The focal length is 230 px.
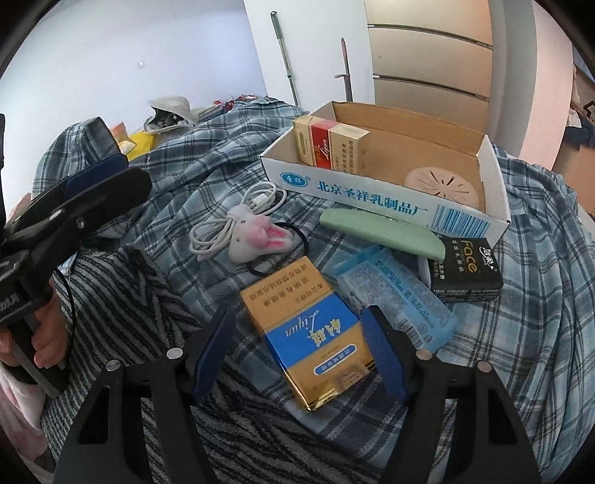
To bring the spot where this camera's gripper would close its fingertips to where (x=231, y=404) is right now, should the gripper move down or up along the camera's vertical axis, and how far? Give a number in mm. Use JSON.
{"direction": "down", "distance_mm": 48}

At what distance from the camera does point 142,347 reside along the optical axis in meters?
0.118

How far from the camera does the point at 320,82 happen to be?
4.184 feet

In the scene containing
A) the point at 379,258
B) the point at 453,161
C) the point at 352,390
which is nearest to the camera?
the point at 352,390

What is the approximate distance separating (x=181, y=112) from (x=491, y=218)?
506 millimetres

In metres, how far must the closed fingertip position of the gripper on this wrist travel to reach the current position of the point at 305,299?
0.010

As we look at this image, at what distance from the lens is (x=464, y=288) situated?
0.118 metres

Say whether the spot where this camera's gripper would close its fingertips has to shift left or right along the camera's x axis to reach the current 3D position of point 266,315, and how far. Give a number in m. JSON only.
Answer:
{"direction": "left", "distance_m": 0.019}

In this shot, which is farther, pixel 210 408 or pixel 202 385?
pixel 210 408

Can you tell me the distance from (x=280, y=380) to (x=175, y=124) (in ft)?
1.625

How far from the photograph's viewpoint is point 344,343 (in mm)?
116

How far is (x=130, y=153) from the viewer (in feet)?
1.062

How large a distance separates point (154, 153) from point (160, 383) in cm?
33.6

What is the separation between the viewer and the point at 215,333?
0.083 m

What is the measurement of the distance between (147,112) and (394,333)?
2.832 metres

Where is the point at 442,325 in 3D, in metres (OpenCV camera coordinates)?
(0.083, 0.044, 0.106)

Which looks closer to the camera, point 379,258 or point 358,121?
point 379,258

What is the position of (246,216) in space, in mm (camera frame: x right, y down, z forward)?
(-42, -27, 188)

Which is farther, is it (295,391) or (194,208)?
(194,208)

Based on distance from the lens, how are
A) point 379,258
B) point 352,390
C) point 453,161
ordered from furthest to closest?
1. point 453,161
2. point 379,258
3. point 352,390

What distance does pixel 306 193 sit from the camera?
0.227 m

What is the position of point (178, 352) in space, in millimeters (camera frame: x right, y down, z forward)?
(-43, 38, 69)

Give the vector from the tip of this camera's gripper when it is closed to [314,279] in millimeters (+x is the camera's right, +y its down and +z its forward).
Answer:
(10, -17, 15)

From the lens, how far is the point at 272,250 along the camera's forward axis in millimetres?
175

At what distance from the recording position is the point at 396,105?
0.785 metres

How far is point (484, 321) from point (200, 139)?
0.413m

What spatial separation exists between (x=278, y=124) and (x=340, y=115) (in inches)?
4.57
